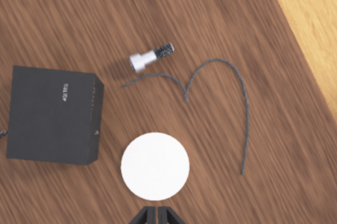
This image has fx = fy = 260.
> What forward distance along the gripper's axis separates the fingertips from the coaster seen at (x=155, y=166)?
21.3 centimeters
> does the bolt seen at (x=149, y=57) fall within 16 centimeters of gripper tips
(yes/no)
No
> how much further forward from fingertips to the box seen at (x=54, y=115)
17.3 centimeters
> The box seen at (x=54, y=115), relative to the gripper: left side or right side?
Left
